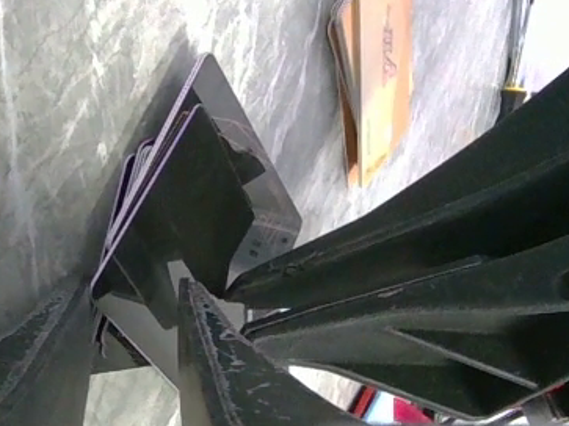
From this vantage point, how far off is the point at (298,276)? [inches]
7.3 inches
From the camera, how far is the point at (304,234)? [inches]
10.4 inches
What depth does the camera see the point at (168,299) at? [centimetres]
16.9 centimetres
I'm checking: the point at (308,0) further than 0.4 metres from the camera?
no
